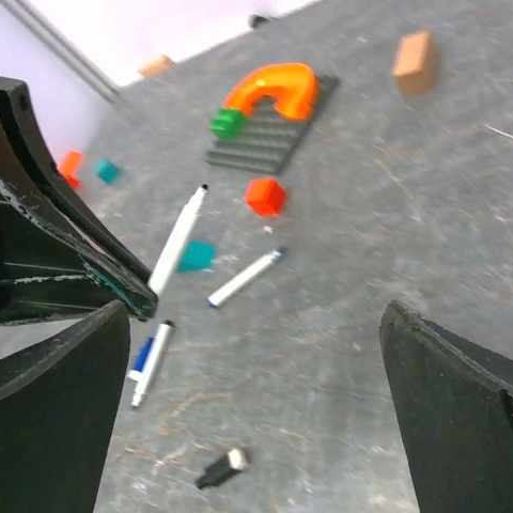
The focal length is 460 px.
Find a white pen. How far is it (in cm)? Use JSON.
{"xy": [260, 266], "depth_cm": 40.8}
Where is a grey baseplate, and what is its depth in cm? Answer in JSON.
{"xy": [257, 152], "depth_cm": 49.7}
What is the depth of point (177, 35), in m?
0.790
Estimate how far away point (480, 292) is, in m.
0.289
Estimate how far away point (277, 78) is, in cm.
51.1
